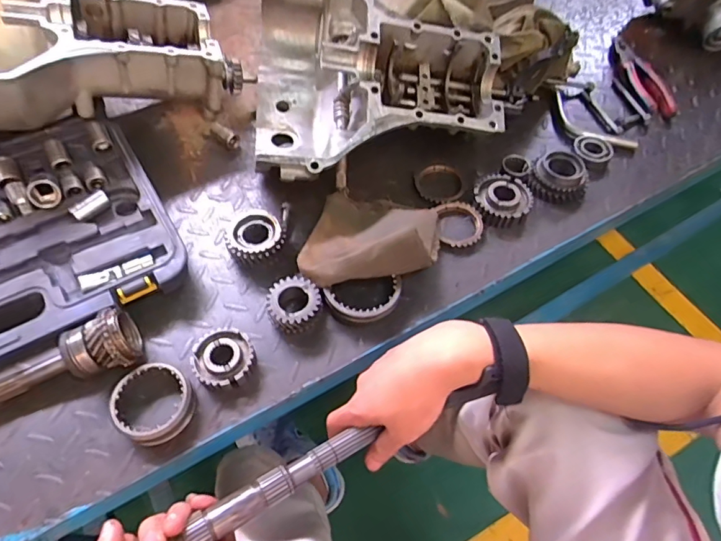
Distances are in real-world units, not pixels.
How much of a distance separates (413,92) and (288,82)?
178 mm

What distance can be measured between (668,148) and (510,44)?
0.271m

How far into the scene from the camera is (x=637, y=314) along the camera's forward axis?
134.5cm

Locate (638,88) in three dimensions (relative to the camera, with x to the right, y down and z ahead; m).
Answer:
(0.424, -0.278, 0.696)

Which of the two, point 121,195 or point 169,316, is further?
point 121,195

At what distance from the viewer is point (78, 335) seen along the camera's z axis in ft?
1.341

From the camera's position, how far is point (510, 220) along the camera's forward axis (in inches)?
21.55

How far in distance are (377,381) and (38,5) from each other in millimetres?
577

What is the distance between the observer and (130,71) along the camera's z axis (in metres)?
0.550

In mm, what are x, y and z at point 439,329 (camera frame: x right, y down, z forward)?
(63, 47, 363)

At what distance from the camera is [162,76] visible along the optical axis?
567 mm

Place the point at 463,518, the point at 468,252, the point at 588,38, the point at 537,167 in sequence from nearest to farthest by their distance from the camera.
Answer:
1. the point at 468,252
2. the point at 537,167
3. the point at 588,38
4. the point at 463,518

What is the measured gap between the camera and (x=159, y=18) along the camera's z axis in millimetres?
619

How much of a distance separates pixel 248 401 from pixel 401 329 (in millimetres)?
167

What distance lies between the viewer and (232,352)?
43.1 centimetres

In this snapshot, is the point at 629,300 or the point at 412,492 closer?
the point at 412,492

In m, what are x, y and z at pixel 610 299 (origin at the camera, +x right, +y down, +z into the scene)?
(0.744, 0.088, 1.356)

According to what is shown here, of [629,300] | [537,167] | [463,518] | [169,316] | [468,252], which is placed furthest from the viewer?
[629,300]

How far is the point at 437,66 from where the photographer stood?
60.2cm

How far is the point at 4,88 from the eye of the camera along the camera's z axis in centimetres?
44.6

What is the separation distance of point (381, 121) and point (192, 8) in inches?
12.87

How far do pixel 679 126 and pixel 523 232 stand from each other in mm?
336

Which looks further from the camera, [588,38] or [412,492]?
[412,492]
